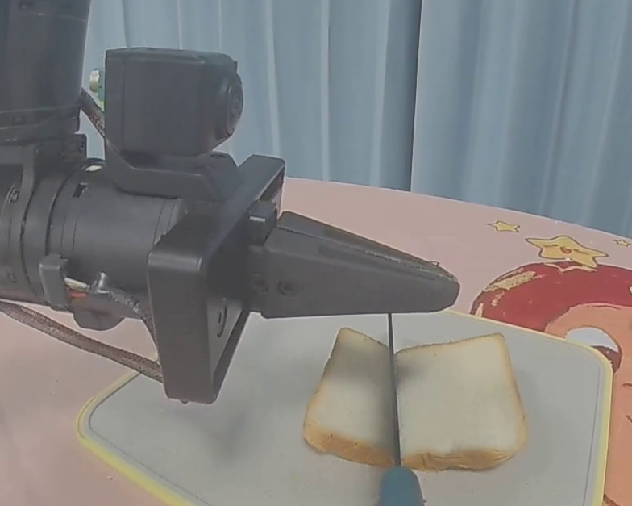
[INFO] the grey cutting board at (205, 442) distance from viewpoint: 19 centimeters.
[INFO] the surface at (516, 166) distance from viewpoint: 92 centimeters.
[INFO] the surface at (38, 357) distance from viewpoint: 28 centimeters.
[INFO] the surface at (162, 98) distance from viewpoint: 13 centimeters.
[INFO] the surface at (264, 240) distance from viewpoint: 15 centimeters.
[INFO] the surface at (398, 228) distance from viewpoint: 44 centimeters.
